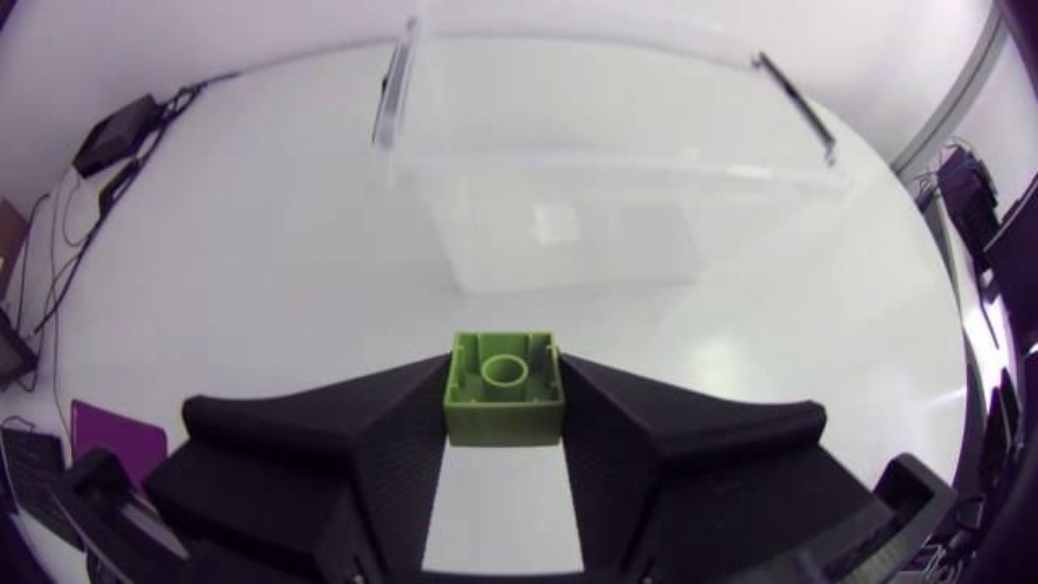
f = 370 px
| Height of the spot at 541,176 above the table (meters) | 0.171 |
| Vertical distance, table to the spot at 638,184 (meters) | 0.169 |
